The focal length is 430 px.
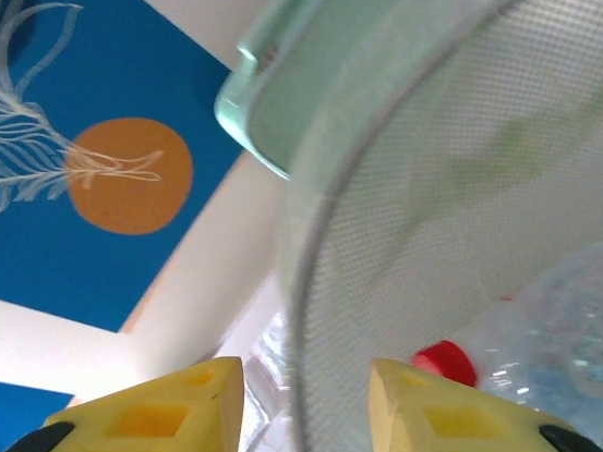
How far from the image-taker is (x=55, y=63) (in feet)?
1.516

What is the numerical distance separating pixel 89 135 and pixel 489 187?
1.501 feet

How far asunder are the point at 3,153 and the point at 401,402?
547 millimetres

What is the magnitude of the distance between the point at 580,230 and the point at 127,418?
27.0 cm

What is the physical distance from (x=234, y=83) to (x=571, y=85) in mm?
350

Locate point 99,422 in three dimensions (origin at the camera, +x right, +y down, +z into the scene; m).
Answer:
(-0.030, 0.030, 0.064)

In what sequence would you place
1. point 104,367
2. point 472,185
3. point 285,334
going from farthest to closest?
1. point 104,367
2. point 472,185
3. point 285,334

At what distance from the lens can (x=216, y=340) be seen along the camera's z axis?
73.9 cm

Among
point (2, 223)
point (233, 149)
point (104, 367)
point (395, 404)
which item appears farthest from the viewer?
point (104, 367)

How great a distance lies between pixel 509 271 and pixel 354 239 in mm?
119

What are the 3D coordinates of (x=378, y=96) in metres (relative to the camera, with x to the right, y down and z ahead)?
(0.036, -0.060, 0.197)

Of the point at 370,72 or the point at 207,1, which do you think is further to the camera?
the point at 207,1

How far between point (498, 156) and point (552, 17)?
0.233ft

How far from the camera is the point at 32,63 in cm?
45.3

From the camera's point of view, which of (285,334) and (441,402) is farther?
(285,334)

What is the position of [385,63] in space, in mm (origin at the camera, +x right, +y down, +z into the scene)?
(38, -74, 194)

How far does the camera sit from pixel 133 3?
1.551ft

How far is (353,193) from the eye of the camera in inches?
7.99

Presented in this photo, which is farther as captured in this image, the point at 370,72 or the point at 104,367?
the point at 104,367

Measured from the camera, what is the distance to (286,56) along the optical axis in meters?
0.428

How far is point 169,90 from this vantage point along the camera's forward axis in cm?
53.0

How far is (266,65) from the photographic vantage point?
1.417ft

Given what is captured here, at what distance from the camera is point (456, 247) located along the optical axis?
0.801 ft
